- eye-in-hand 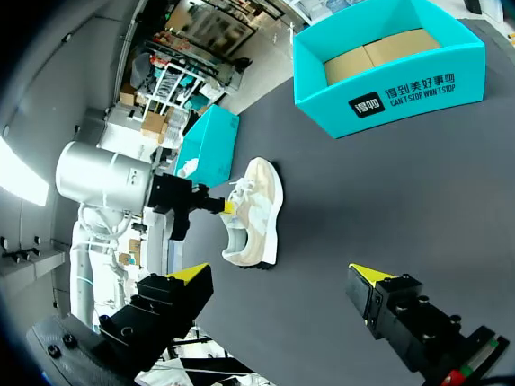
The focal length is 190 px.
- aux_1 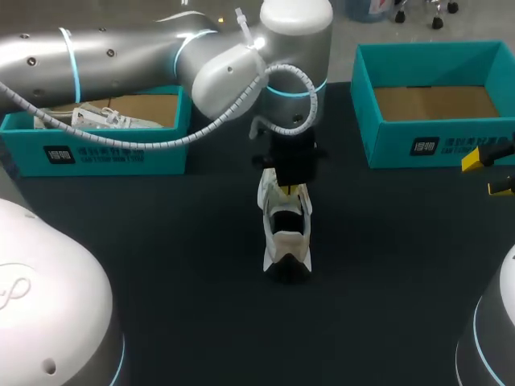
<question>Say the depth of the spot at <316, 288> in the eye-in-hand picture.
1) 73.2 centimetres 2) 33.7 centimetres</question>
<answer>2</answer>
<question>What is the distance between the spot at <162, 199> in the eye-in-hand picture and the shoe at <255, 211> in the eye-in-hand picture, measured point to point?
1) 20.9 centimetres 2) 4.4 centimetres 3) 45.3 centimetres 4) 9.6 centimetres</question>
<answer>1</answer>
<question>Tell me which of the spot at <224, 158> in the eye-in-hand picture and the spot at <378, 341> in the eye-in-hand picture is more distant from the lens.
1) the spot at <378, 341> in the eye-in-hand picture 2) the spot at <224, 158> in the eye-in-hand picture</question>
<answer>2</answer>
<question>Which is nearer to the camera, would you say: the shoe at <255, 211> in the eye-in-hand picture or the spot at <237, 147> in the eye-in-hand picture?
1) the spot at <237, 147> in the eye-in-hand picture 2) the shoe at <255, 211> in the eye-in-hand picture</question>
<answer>2</answer>
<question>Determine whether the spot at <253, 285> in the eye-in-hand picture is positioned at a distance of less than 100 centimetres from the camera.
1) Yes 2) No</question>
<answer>1</answer>
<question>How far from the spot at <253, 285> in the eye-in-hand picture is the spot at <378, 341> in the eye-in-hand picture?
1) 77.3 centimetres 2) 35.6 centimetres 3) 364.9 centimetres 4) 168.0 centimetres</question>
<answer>2</answer>
